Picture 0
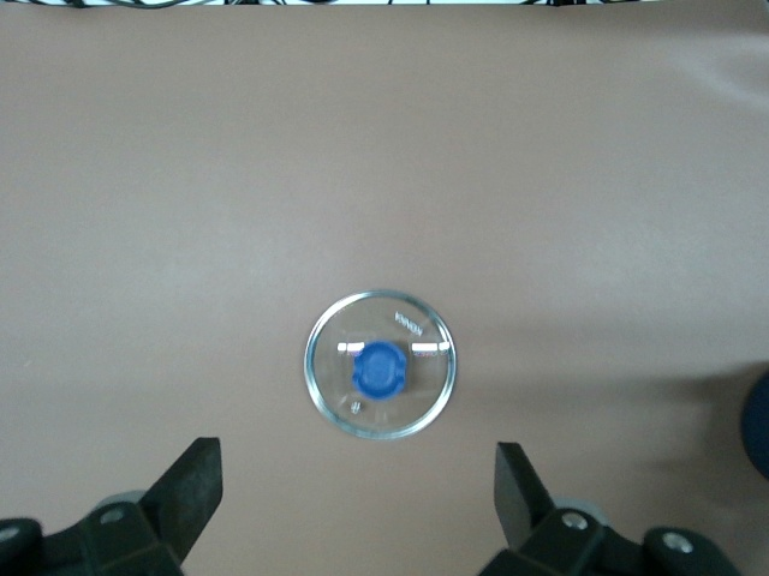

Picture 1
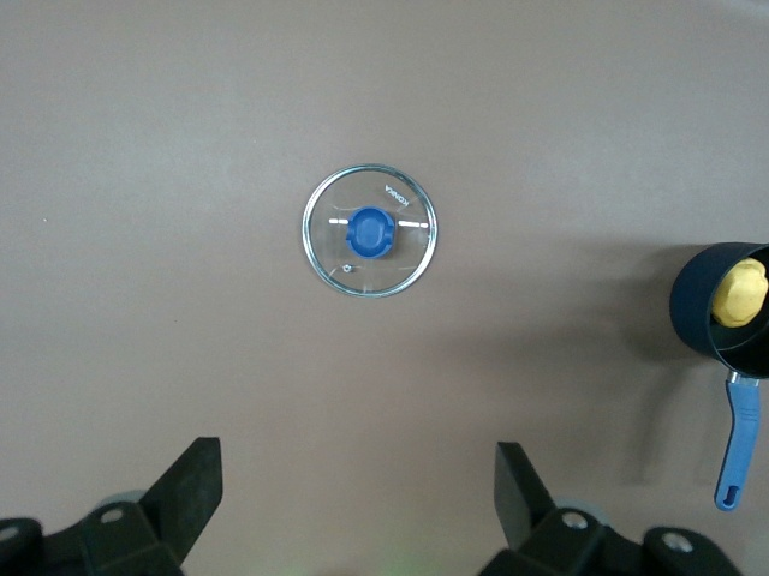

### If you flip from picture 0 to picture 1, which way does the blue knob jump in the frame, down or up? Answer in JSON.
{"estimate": "up"}

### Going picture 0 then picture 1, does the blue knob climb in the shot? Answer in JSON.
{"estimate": "yes"}

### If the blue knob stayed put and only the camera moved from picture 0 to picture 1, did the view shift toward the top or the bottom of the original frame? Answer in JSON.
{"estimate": "the bottom"}

